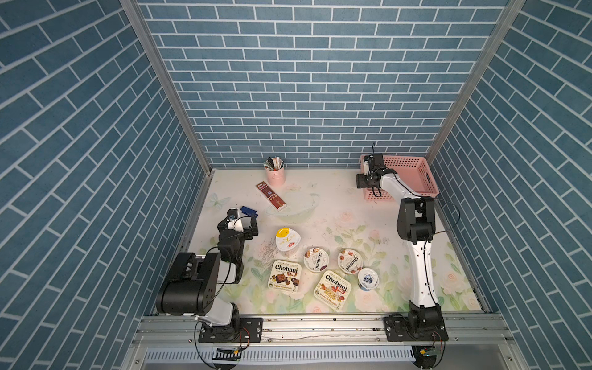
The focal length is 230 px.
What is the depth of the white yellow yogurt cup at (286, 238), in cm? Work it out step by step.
Edges: (277, 246), (294, 230)
True span ≈ 8.5 cm
Span in the image = √((294 − 277)² + (246 − 230)²) = 23 px
Distance = focal length × true span ÷ span in the image = 230 × 8.5 ÷ 23 = 85.0 cm
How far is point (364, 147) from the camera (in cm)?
116.1
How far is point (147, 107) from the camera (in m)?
0.797
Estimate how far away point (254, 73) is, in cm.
88.4
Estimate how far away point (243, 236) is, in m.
0.816
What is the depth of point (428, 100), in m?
0.974
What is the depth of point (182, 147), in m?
1.032
